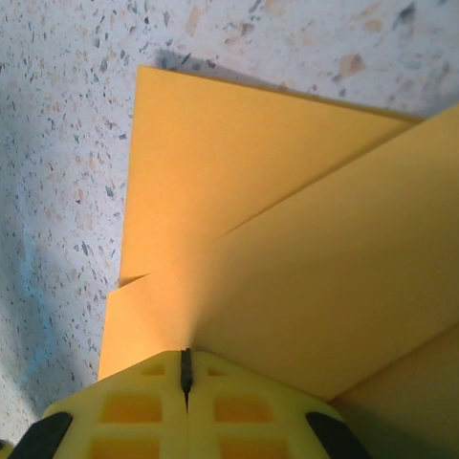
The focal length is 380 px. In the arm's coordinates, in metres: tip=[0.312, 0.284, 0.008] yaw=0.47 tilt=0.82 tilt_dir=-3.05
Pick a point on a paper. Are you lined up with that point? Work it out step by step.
Paper: at (258, 239)
Where the gripper would land if it went straight down: (196, 368)
Gap right in the image ≈ 0.021 m
Gap up in the image ≈ 0.037 m
Image right, in the arm's axes = (cos(yaw), sin(yaw)) = (cos(0.47), sin(0.47)) = (0.892, 0.453)
Image up, in the arm's axes = (-sin(yaw), cos(yaw)) = (-0.453, 0.892)
Move = gap right × image right + gap up × image up = 0.021 × (0.892, 0.453) + 0.037 × (-0.453, 0.892) = (0.002, 0.043) m
Goal = tip + move = (0.312, 0.284) + (0.002, 0.043) = (0.314, 0.327) m
Distance to move = √(0.002² + 0.043²) = 0.043 m
Lined up (within 0.02 m)? 0.043 ≥ 0.02, so no
